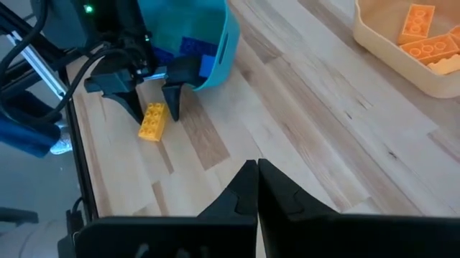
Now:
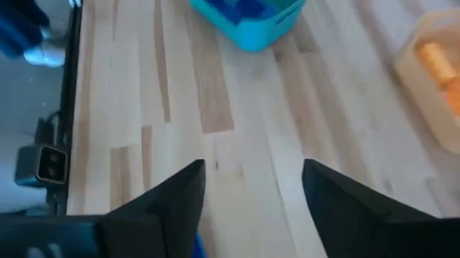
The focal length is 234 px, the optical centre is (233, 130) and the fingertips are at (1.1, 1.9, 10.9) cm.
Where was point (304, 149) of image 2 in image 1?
[299, 149]
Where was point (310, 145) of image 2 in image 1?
[304, 143]
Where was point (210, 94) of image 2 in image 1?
[200, 133]
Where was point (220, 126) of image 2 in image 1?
[217, 158]
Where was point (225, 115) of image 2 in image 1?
[218, 147]
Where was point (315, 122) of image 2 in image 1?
[300, 119]
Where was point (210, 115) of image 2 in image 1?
[206, 152]
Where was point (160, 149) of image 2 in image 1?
[173, 198]
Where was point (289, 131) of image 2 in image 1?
[280, 137]
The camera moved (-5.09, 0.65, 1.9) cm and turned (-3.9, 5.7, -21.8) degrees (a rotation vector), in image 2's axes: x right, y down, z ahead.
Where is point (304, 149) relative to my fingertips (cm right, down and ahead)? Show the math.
Same point in image 1: (299, 149)
Lens distortion: small
Corrected for the turn = (299, 149) rotated by (3.9, -5.7, 21.8) degrees = (266, 151)
Shift in x = 266 - 304 = -38 px
Pixels from centre = 266 - 233 = 33 px
Depth = (focal length * move right - pixels from centre * move ahead) / shift = (234 * (-5.09) - 33 * 1.9) / (-38) = (-1191.06 - 62.7) / (-38) = -1253.76 / (-38) = 33.0 cm
Right of the camera = (x - centre x) * depth / focal length = (304 - 233) * 33.0 / 234 = 10.0 cm
Down from the camera = (y - centre y) * depth / focal length = (149 - 130) * 33.0 / 234 = 2.7 cm
From the fingertips = (right, down, depth) - fingertips = (10.0, 2.7, 33.0) - (1.1, 1.9, 10.9) = (8.9, 0.8, 22.1) cm
Would closing now pinch that exact spot? no
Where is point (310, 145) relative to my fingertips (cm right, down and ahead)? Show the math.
Same point in image 1: (304, 143)
Lens distortion: small
Corrected for the turn = (304, 143) rotated by (3.9, -5.7, 21.8) degrees = (273, 148)
Shift in x = 273 - 310 = -37 px
Pixels from centre = 273 - 233 = 40 px
Depth = (focal length * move right - pixels from centre * move ahead) / shift = (234 * (-5.09) - 40 * 1.9) / (-37) = (-1191.06 - 76) / (-37) = -1267.06 / (-37) = 34.2 cm
Right of the camera = (x - centre x) * depth / focal length = (310 - 233) * 34.2 / 234 = 11.3 cm
Down from the camera = (y - centre y) * depth / focal length = (145 - 130) * 34.2 / 234 = 2.2 cm
From the fingertips = (right, down, depth) - fingertips = (11.3, 2.2, 34.2) - (1.1, 1.9, 10.9) = (10.2, 0.3, 23.3) cm
Would closing now pinch that exact spot? no
